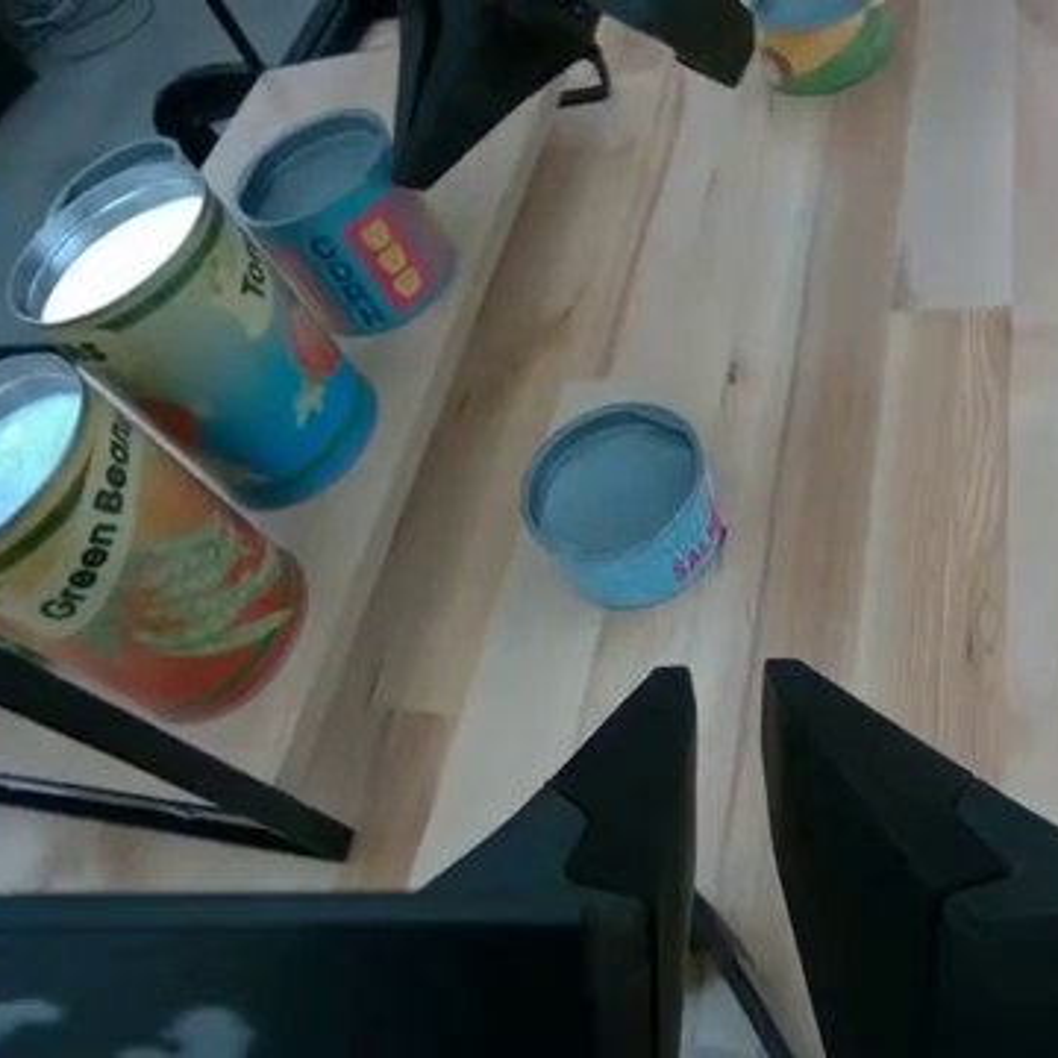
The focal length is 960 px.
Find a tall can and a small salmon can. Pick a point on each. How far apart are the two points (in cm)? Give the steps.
Tall can: at (151, 289), depth ~ 26.9 cm
Small salmon can: at (348, 230), depth ~ 34.6 cm
Gap across the image ~ 5.3 cm
Depth gap = 34.6 - 26.9 = 7.7 cm
Distance = sqrt(gap across the image**2 + depth gap**2) = sqrt(5.3**2 + 7.7**2) = 9.3 cm
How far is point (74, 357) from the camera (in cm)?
27.8
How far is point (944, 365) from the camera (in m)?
0.351
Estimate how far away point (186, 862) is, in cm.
33.1
